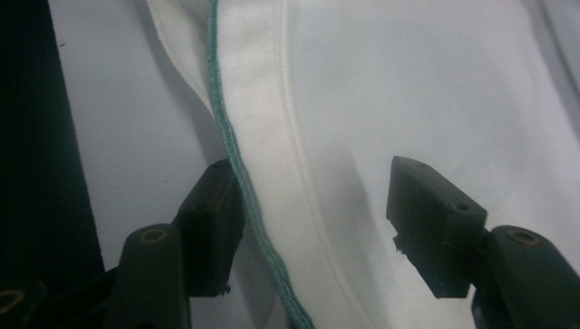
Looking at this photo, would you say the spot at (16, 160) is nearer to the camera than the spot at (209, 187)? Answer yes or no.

no

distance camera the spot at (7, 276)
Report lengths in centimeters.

8.2 cm

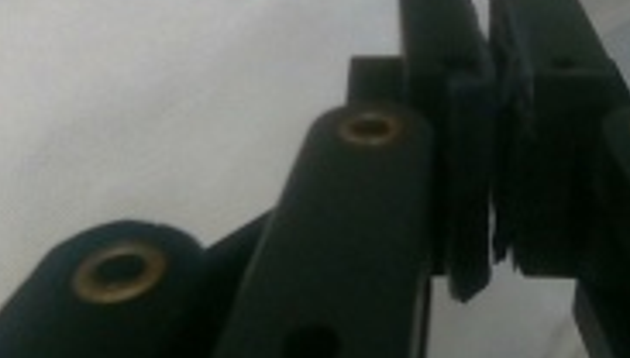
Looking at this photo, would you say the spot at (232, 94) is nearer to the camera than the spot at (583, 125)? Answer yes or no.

no

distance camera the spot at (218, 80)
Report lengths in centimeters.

17.3 cm

